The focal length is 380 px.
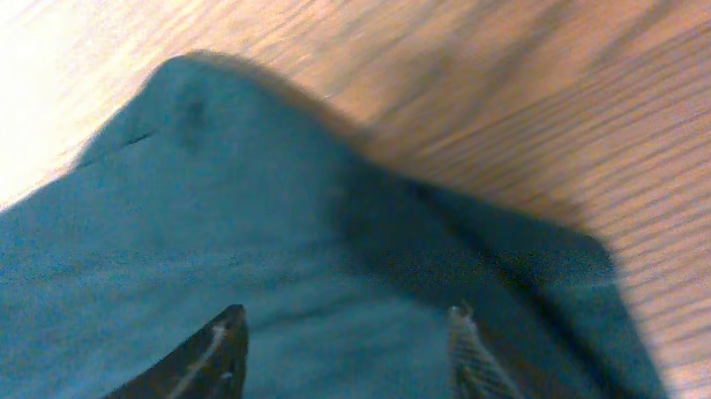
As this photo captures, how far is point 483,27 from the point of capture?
0.471 ft

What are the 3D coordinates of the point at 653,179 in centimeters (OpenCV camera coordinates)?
(9.7, -0.7, 12.3)

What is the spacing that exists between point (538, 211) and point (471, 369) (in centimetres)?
7.4

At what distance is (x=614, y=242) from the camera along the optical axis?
0.125m

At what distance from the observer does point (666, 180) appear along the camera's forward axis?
12.1 cm

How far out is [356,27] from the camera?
16.1cm

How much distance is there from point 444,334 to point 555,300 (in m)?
0.039

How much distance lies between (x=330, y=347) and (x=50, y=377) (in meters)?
0.176

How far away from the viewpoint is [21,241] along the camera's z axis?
0.223m

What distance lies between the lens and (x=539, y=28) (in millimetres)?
137

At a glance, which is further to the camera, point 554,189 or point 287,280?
point 287,280

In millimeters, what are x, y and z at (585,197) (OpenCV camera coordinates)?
(78, -1, 128)

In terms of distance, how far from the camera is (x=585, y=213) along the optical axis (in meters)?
0.128

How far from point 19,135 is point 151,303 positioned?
0.155 metres

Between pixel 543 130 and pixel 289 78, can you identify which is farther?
pixel 289 78

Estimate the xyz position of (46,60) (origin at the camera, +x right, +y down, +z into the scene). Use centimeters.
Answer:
(-19.5, -8.8, 22.9)

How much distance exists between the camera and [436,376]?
13.8cm

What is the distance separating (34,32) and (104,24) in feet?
0.214

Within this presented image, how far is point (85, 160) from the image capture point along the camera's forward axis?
8.26 inches

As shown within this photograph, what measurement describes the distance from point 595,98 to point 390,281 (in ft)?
0.320

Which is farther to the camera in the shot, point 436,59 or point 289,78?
point 289,78
